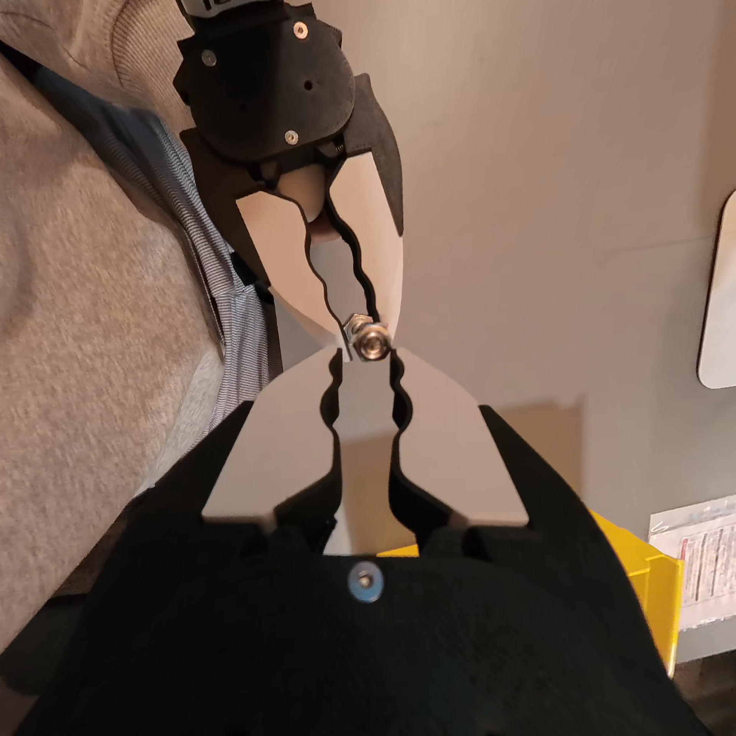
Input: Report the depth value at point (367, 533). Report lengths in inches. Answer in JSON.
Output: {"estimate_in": 13.7}
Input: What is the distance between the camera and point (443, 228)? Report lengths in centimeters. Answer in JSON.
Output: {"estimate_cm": 29.4}
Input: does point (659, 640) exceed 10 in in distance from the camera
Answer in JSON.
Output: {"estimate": true}
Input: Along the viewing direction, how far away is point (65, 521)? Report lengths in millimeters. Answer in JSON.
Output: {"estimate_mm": 168}
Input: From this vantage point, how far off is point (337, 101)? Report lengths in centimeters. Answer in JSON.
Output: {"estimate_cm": 13.7}
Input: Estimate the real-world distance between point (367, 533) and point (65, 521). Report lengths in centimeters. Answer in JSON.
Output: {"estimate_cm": 26.5}
